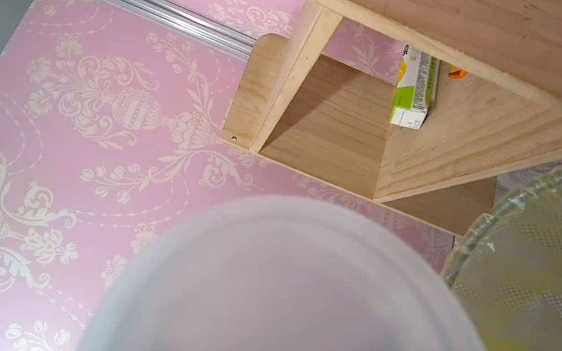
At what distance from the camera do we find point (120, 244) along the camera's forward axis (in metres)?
0.684

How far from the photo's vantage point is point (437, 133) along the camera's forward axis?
49.0 centimetres

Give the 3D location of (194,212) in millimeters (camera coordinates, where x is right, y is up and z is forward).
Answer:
(-169, -64, 725)

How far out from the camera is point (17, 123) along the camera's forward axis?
2.230ft

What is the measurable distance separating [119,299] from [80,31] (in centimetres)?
81.4

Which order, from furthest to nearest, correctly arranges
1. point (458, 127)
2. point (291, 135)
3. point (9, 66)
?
1. point (9, 66)
2. point (291, 135)
3. point (458, 127)

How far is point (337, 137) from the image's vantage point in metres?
0.626

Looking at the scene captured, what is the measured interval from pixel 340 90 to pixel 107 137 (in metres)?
0.451

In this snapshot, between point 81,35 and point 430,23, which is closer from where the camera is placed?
point 430,23

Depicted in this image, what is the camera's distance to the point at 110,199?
27.34 inches

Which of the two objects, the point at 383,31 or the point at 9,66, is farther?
the point at 9,66

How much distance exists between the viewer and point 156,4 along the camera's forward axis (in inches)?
29.86

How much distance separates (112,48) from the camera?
2.450 ft

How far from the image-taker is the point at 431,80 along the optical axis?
1.709 feet

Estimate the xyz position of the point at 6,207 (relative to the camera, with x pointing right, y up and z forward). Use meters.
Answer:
(-0.486, -0.052, 0.652)

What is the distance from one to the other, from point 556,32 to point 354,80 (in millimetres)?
410

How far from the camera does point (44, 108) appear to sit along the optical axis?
0.695m

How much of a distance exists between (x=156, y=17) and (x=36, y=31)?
23.3 centimetres

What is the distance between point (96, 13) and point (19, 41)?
15.4 cm

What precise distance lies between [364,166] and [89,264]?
20.07 inches

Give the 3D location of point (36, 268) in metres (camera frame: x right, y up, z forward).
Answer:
(-0.426, -0.148, 0.647)

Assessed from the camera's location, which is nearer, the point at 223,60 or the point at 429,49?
the point at 429,49

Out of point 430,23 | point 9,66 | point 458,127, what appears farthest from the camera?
point 9,66
